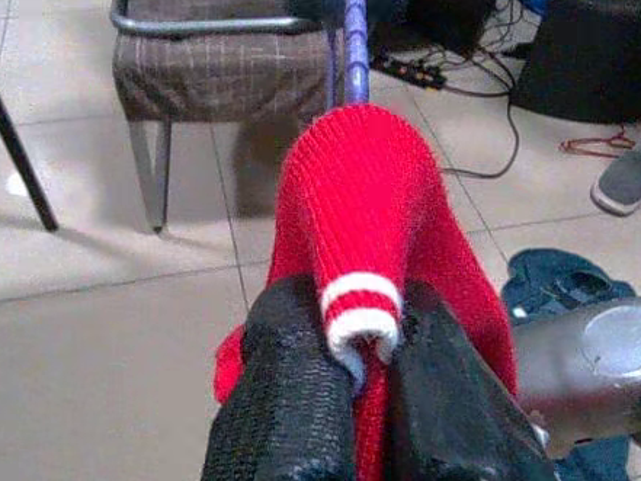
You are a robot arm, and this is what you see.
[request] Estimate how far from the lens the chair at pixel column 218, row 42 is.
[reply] 983 mm, roughly.
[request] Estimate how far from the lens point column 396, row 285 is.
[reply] 67 mm, roughly.
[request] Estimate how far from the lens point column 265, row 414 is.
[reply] 59 mm, roughly.
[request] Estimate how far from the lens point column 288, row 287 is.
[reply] 82 mm, roughly.
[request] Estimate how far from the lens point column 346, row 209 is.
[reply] 72 mm, roughly.
